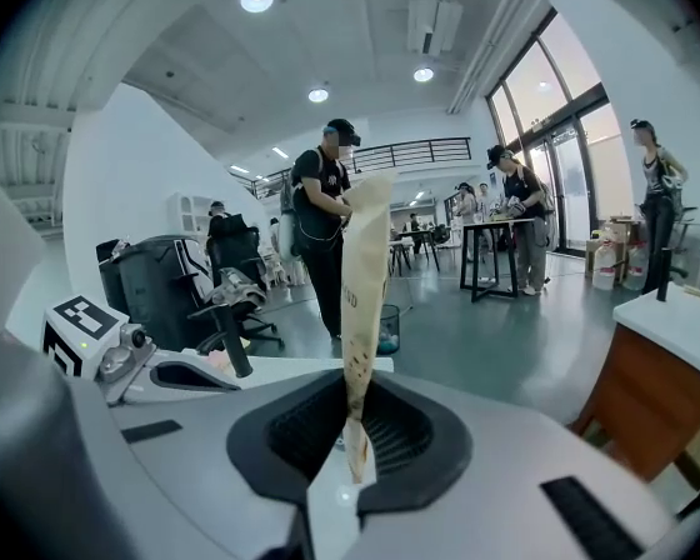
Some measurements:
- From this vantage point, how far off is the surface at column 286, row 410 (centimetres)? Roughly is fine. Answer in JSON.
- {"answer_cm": 6}
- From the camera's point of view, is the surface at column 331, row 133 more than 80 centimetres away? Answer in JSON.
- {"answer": true}
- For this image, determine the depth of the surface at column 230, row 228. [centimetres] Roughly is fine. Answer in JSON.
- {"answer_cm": 148}
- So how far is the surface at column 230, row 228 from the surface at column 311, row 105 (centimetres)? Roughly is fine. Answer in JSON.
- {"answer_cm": 556}
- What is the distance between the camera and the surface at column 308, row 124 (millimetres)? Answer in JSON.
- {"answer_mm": 4871}
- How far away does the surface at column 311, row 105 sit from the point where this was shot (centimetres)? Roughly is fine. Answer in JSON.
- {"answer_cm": 440}
